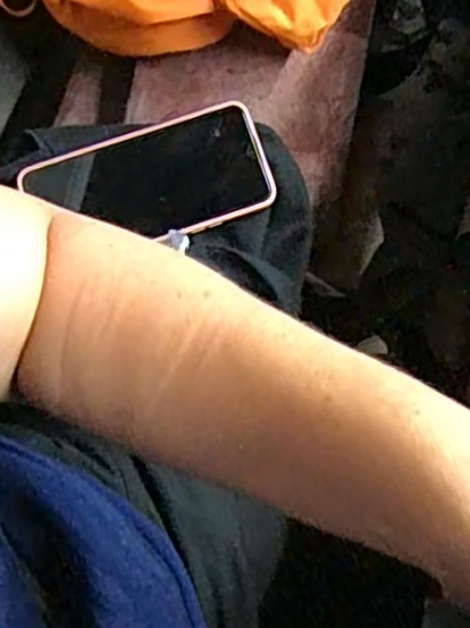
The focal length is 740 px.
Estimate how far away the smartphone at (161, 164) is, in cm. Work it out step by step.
Opposite edges: (18, 189), (249, 112)
True span across the line of sight ≈ 16.7 cm
Span in the image = √((249 − 18)² + (189 − 112)²) = 243 px
Distance from the camera = focal length × true span / span in the image = 740 × 16.7 / 243 = 50.9 cm
